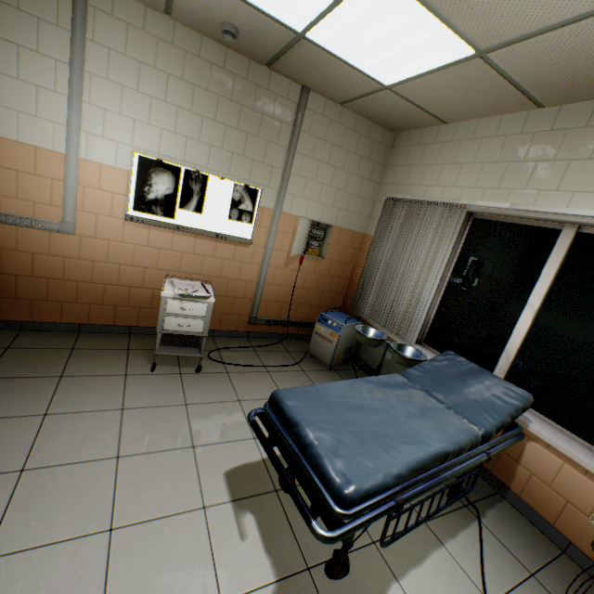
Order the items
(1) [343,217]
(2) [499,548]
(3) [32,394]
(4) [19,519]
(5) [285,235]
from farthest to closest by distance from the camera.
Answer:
(1) [343,217], (5) [285,235], (3) [32,394], (2) [499,548], (4) [19,519]

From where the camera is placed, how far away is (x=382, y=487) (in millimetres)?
1395

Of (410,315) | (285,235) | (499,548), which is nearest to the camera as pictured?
(499,548)

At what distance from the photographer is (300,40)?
2.60m

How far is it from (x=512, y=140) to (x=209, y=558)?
407cm

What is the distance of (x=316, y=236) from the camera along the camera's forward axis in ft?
13.8

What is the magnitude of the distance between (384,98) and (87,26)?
2870mm

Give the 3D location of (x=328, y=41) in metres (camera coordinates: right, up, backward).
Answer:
(0.26, 2.15, -2.49)

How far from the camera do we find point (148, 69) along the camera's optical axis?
2.86m

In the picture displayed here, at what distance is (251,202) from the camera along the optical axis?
361 centimetres

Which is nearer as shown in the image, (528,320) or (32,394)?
(32,394)

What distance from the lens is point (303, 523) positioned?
6.34 feet

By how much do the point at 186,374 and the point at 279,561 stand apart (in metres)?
1.92

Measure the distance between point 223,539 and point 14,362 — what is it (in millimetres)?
2442

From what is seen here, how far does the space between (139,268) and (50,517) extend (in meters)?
2.42

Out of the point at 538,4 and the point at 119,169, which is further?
the point at 119,169

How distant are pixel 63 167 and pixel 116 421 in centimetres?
242

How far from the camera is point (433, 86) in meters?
2.75

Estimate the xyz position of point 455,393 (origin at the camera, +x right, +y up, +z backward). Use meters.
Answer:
(1.24, -0.75, -2.32)

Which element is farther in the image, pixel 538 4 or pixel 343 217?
pixel 343 217

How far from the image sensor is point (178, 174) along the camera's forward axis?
3.18 m

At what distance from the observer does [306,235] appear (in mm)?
4031

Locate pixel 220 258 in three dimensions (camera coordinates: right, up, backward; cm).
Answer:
(-98, 49, -379)
